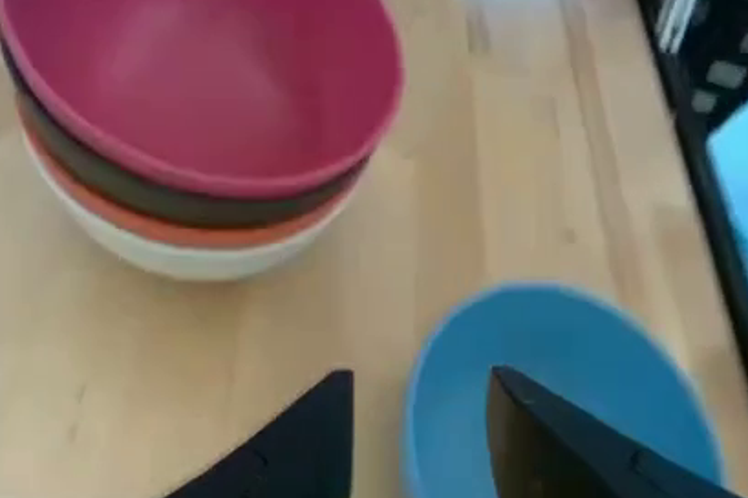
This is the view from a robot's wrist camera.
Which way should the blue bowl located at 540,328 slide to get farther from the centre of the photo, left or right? right
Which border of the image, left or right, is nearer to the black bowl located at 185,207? left
